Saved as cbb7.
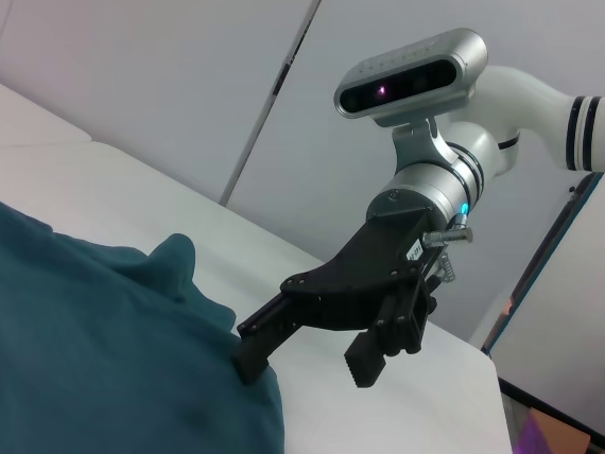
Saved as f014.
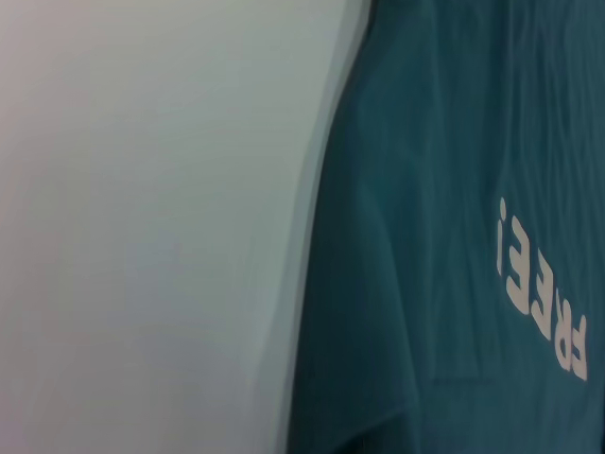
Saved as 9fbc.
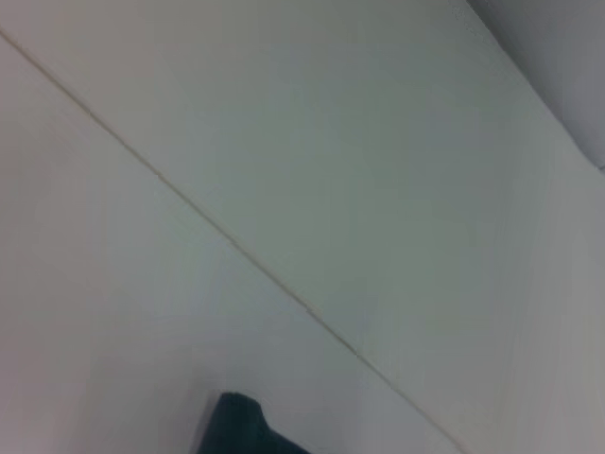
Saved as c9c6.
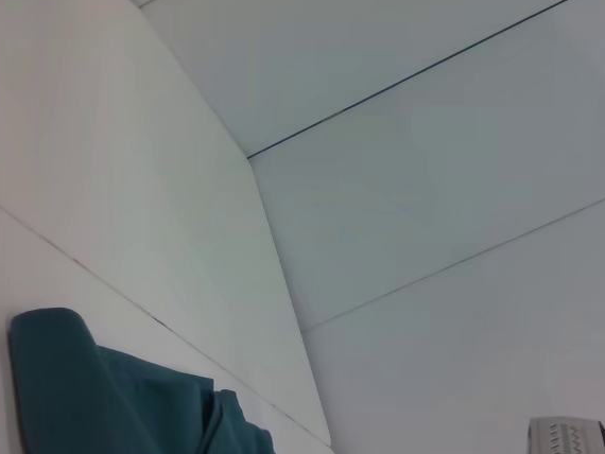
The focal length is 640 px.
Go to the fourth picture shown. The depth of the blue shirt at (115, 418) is 0.349 meters.
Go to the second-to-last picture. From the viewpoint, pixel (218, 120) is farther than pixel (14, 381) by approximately 0.135 meters.
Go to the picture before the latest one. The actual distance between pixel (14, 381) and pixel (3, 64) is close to 0.129 meters.
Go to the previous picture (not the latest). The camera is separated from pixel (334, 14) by 0.506 meters.
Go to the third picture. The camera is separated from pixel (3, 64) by 0.260 meters.
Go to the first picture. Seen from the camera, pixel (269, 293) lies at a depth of 0.644 meters.
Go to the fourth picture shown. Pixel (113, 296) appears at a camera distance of 0.483 meters.
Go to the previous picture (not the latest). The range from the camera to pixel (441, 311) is 0.421 meters.
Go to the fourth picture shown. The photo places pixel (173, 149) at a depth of 0.806 meters.
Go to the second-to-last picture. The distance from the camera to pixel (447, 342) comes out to 0.410 meters.
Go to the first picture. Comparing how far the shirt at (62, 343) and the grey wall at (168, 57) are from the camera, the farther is the grey wall.
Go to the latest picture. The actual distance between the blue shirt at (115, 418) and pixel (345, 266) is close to 0.731 meters.
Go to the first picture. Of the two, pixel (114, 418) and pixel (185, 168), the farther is pixel (185, 168).
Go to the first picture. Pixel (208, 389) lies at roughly 0.435 meters from the camera.
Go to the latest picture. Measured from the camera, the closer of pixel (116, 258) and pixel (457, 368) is pixel (116, 258).
